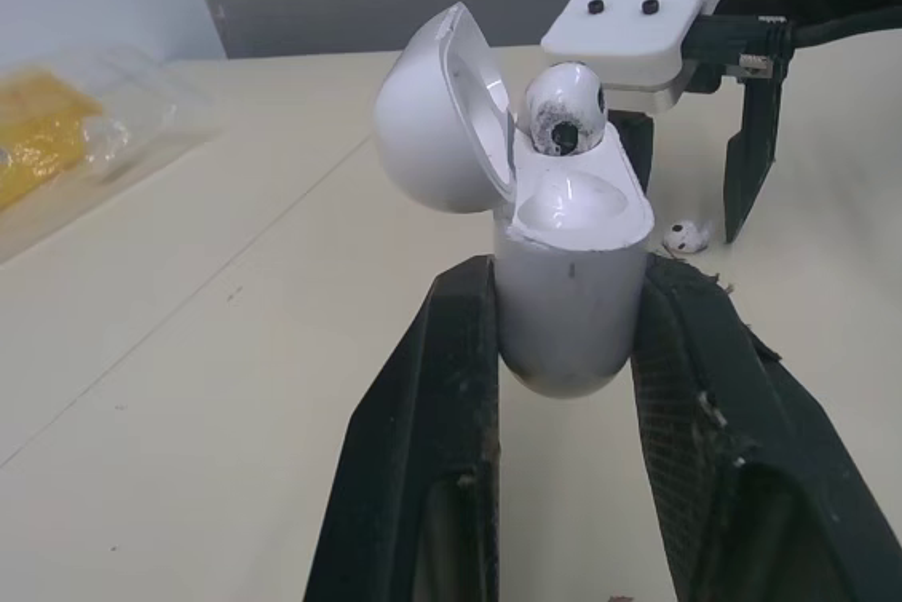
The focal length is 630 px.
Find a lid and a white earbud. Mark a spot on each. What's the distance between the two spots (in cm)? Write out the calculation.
Lid: pixel (441, 115), depth ≈ 7.3 cm
White earbud: pixel (562, 115), depth ≈ 8.5 cm
Gap across the image ≈ 1.5 cm
Depth gap = 8.5 − 7.3 = 1.2 cm
Straight-line distance = √(gap across the image² + depth gap²) = √(1.5² + 1.2²) = 1.9 cm
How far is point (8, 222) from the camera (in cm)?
40.6
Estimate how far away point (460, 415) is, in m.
0.063
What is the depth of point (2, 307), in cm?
32.0
